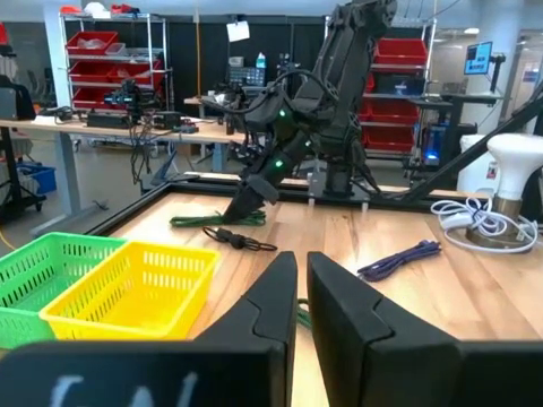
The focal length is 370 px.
Along the viewing direction, how far away is point column 128, row 121?
Answer: Roughly 2.29 metres.
Distance of the plug located at column 234, row 240 from the lens?
Answer: Roughly 0.59 metres.
Please tell me the depth of point column 448, row 23 as seen from the camera.
Answer: Roughly 4.38 metres.
How far away does point column 154, row 135 sit from the point where this was shot?
Answer: Roughly 2.24 metres.
Is point column 53, row 24 more remote from the camera than point column 367, row 39?
Answer: Yes.
What's the range from the camera to point column 239, row 69?
Answer: Roughly 4.89 metres.
what is distance between point column 178, row 86 and the plug located at column 234, row 240
Answer: Roughly 4.97 metres.
